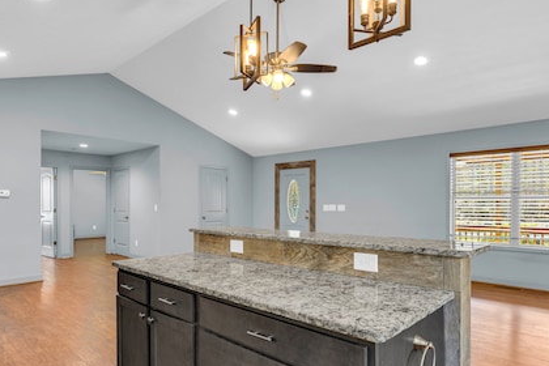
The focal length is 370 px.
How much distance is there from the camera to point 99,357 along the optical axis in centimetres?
287

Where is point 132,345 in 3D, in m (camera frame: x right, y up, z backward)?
(-0.83, -0.96, -2.14)

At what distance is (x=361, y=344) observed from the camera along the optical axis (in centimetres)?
109

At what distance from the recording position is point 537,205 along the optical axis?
4944 mm

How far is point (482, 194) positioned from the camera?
5.41m

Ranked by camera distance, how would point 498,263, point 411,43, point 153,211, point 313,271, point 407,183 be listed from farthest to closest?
point 153,211, point 407,183, point 498,263, point 411,43, point 313,271

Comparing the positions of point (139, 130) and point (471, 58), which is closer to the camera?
point (471, 58)

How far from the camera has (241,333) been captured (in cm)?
148

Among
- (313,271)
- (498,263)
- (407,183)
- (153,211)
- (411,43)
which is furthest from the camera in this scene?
(153,211)

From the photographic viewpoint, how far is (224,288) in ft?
5.26

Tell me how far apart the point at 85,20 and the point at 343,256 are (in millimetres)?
3557

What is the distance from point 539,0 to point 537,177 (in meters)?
2.67

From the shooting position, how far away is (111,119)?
21.4ft

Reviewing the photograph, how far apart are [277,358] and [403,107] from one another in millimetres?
4743

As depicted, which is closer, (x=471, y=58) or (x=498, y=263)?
(x=471, y=58)

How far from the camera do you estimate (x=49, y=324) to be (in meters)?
3.65

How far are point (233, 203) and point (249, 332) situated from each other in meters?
7.04

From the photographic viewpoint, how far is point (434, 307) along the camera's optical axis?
4.29 feet

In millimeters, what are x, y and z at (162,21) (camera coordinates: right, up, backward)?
(-1250, 1802, -4373)

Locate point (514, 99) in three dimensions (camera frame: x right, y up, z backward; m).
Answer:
(3.02, 1.03, -4.63)

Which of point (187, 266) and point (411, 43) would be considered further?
point (411, 43)

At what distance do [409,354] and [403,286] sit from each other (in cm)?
37

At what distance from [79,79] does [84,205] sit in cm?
695
